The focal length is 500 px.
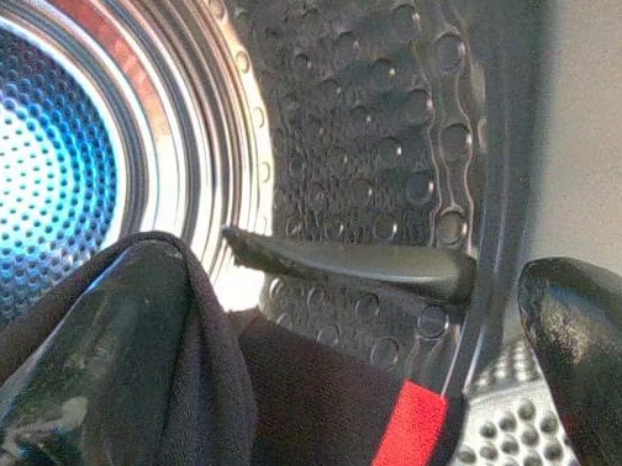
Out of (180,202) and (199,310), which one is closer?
(199,310)

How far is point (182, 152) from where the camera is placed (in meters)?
0.568

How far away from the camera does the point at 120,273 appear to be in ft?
0.273

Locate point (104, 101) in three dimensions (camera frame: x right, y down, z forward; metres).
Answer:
(-0.224, -0.142, 0.537)

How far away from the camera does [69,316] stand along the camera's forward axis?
2.86 inches

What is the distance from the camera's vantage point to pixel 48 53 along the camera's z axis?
508 millimetres

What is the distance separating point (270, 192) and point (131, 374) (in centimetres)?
49.8

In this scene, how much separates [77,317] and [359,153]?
37.0cm

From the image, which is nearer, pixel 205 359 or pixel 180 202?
pixel 205 359

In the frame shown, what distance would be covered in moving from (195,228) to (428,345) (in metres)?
0.360

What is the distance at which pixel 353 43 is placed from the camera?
15.22 inches

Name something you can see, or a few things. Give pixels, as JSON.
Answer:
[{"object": "black cloth", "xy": [278, 412]}]

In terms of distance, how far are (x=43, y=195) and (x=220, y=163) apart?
0.188 meters

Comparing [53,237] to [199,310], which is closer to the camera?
[199,310]

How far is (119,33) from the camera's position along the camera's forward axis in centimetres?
51.5

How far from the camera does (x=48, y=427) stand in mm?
55

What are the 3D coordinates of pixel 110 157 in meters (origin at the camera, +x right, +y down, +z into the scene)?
(-0.222, -0.084, 0.550)

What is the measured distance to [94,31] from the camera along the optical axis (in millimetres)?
507
